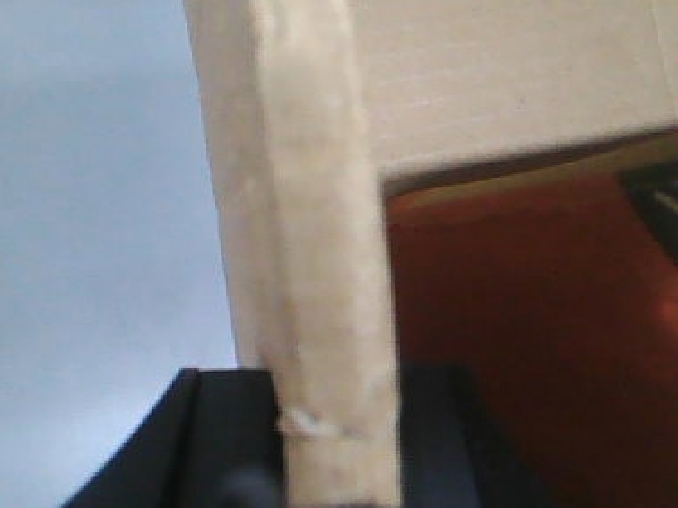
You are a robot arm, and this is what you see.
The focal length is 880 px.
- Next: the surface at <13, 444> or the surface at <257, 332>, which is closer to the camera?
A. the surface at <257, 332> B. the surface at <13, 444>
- A
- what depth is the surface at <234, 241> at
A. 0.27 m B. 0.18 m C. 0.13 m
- C
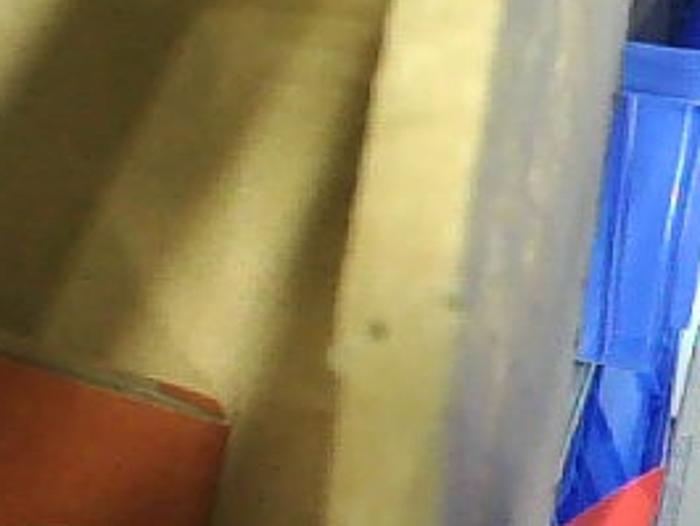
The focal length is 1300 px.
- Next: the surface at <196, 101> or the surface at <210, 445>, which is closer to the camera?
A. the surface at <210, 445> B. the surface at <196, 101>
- A
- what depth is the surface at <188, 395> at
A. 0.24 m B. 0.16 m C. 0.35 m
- A
